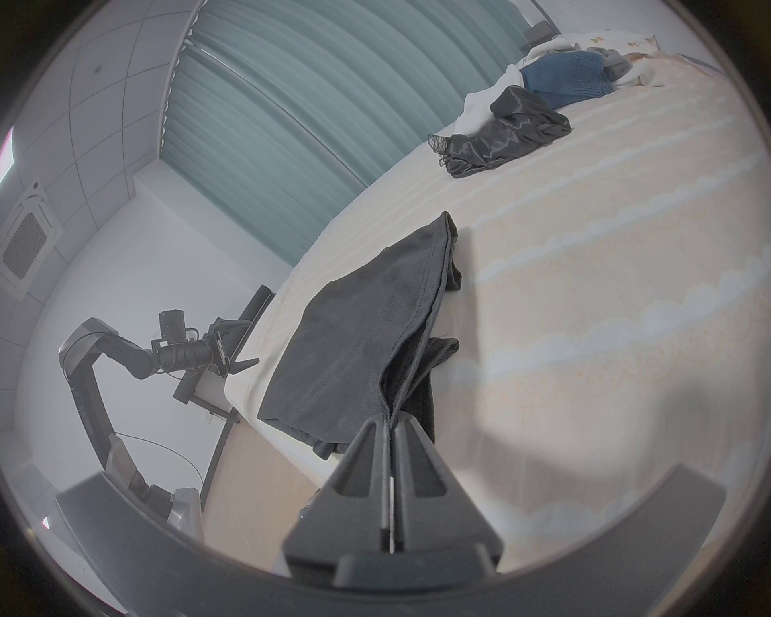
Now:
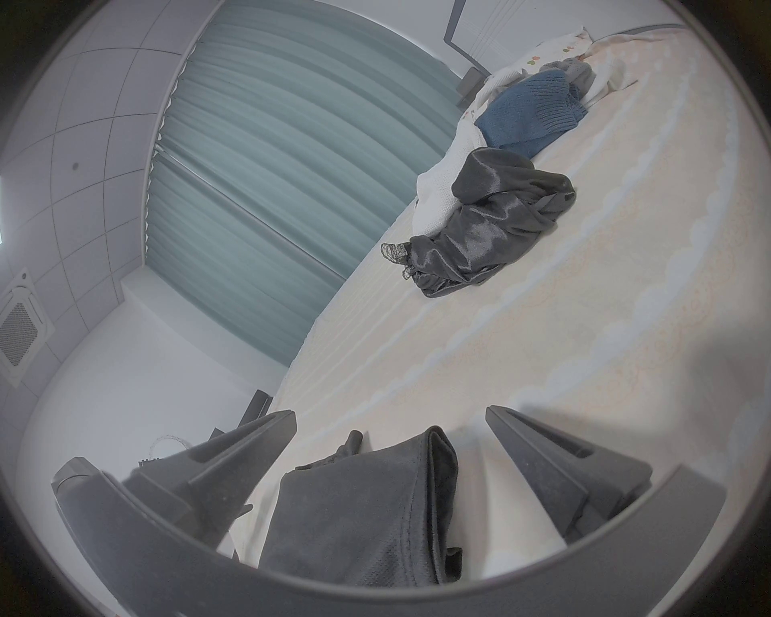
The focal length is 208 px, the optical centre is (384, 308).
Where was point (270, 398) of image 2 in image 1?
[273, 294]
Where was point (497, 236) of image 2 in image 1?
[512, 139]
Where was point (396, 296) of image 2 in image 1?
[428, 182]
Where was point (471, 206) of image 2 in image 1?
[500, 119]
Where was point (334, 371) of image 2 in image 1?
[360, 238]
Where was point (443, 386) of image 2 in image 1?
[459, 212]
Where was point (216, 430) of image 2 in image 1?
[219, 319]
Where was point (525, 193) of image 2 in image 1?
[535, 118]
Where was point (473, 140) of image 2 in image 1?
[515, 80]
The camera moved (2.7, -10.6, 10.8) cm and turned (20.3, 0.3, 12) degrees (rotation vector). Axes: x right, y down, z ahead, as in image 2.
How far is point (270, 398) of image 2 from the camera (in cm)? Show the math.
Same point in image 1: (273, 294)
Lens distortion: too large to triangulate
Estimated depth ≈ 218.3 cm
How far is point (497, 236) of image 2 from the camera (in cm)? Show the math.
Same point in image 1: (512, 139)
Lens distortion: too large to triangulate
Estimated depth ≈ 15.7 cm
